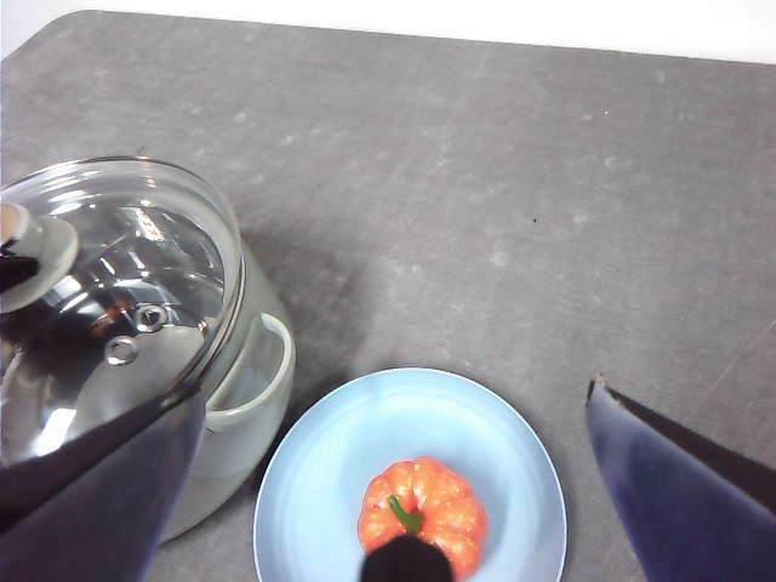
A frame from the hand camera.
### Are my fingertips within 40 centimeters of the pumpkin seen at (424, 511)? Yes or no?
yes

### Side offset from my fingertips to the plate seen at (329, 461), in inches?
left 1.9 inches

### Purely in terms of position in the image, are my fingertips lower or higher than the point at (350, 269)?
lower

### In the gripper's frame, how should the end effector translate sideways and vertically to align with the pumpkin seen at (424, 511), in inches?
right 0.6 inches, down 6.4 inches

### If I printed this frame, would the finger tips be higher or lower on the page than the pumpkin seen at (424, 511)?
higher

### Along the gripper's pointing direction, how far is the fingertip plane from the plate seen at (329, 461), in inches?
8.2 inches

